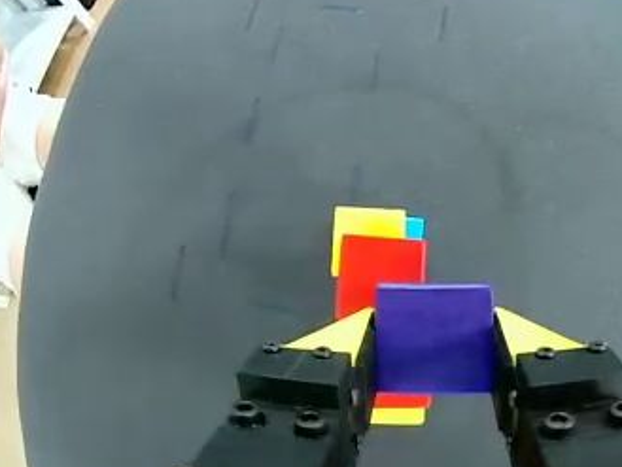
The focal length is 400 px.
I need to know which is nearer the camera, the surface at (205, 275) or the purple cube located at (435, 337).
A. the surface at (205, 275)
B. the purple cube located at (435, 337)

B.

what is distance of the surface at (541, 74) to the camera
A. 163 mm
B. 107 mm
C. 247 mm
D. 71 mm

C.

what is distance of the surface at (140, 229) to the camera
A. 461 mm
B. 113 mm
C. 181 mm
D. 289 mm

D.

